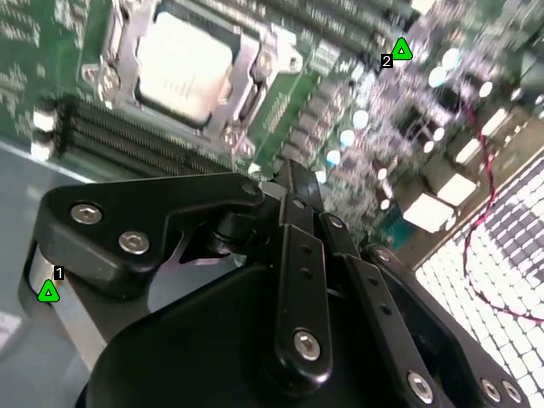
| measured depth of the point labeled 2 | 15.0 centimeters. |
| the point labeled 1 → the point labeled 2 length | 15.9 centimeters. |
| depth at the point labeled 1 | 7.6 centimeters. |
